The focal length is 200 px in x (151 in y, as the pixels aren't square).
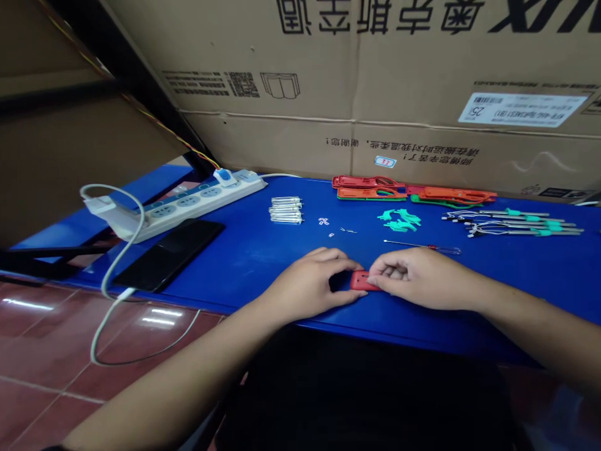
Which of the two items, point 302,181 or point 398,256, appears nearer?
point 398,256

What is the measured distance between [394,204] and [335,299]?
0.907 feet

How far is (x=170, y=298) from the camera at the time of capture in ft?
1.122

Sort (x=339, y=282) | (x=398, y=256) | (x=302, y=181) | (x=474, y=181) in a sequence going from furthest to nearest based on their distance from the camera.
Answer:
(x=302, y=181) → (x=474, y=181) → (x=339, y=282) → (x=398, y=256)

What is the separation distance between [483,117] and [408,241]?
279mm

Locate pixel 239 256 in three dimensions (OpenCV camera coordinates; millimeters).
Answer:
(-97, 68, 363)

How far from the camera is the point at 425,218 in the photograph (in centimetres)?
35.1

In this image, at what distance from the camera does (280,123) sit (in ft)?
1.326

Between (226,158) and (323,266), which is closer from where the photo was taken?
(323,266)

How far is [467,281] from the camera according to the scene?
6.34 inches

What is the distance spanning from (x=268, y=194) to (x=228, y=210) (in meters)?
0.092

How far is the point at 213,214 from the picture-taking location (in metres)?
0.452

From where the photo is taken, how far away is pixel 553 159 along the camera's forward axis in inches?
10.46

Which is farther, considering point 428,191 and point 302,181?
point 302,181

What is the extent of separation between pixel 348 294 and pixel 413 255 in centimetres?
11.1

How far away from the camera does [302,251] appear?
0.353m

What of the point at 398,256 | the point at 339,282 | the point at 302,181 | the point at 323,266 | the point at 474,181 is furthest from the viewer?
the point at 302,181

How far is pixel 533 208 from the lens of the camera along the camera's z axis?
32.3 centimetres

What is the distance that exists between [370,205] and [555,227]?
0.349m

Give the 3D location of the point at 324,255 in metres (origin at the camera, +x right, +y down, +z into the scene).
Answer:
(0.033, 0.053, 0.263)

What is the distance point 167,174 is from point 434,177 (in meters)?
0.650

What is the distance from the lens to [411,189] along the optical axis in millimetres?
415

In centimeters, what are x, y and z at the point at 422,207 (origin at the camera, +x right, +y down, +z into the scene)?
(25.2, -5.0, 37.4)
